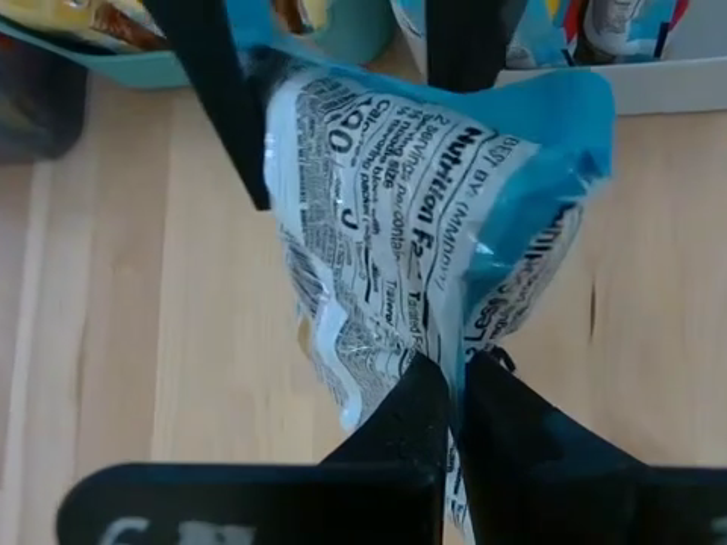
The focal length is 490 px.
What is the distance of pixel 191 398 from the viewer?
28.1 centimetres

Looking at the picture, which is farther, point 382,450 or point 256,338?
point 256,338

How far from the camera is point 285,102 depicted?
0.363 ft

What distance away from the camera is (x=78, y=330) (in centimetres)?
30.4

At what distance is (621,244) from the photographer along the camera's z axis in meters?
0.242

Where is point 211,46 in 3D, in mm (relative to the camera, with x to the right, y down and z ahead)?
(-32, -48, 107)

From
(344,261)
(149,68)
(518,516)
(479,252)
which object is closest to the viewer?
(518,516)

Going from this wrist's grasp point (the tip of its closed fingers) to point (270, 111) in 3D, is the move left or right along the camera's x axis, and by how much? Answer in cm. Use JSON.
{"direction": "left", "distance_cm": 4.0}

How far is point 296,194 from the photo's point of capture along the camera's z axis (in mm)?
114

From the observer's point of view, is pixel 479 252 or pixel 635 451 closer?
pixel 479 252

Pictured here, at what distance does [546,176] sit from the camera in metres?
0.079

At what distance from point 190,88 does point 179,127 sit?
27 millimetres

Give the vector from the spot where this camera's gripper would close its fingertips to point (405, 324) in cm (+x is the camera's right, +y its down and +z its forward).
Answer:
(-1.0, -0.9, -0.6)

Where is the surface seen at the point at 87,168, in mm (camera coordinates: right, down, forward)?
(-173, -65, 320)

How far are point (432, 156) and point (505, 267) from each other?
2.4 centimetres

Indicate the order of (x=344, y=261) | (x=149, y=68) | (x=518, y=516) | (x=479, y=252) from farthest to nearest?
(x=149, y=68)
(x=344, y=261)
(x=479, y=252)
(x=518, y=516)

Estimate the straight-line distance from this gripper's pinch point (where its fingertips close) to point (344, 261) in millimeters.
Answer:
32

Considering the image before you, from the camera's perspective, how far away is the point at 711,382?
0.733 feet

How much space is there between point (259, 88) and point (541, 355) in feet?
0.628

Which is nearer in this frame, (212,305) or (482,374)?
(482,374)

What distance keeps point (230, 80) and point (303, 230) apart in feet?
0.120

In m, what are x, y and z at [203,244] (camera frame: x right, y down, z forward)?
(-0.093, -0.016, 0.295)

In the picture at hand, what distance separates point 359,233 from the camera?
0.103 meters

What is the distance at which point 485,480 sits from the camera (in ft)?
0.243

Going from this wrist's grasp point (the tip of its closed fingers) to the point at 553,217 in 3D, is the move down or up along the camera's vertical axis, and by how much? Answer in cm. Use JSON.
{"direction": "up", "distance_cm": 3.0}

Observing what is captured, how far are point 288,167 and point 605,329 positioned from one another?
0.194 metres

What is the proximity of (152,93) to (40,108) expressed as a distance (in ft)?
0.199
